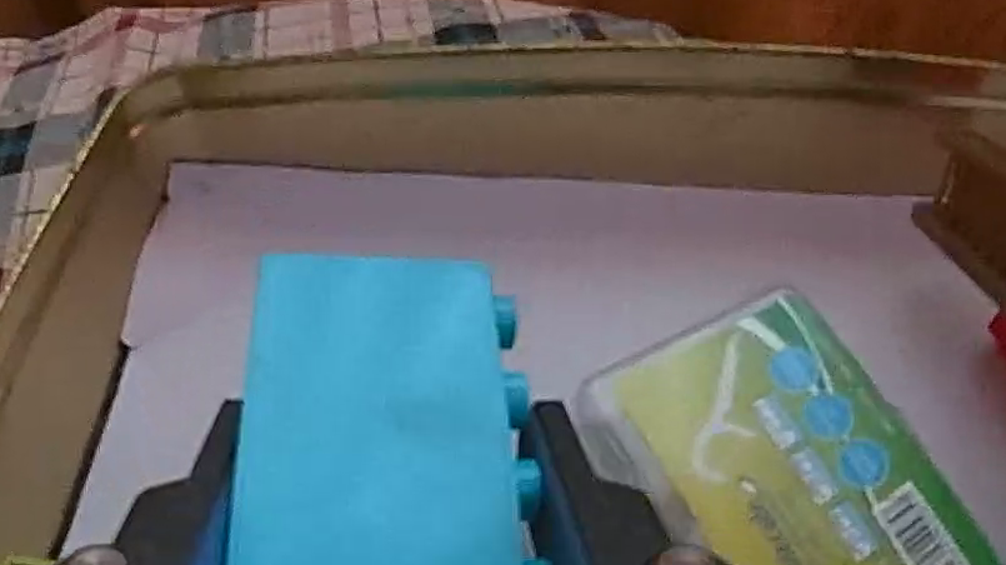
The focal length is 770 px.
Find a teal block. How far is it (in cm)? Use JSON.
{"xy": [374, 555], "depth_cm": 9.0}
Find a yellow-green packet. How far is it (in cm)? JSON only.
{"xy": [762, 443], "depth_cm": 11.5}
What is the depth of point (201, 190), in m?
0.197
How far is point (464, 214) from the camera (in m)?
0.186
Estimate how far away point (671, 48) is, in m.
0.160
